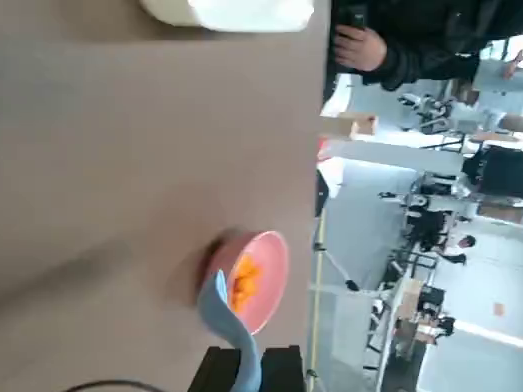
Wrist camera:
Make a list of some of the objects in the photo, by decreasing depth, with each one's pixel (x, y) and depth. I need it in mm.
- cardboard box: [407, 309], 2597 mm
- cardboard box: [347, 124], 2086 mm
- pink bowl: [268, 249], 514 mm
- orange food piece: [248, 273], 512 mm

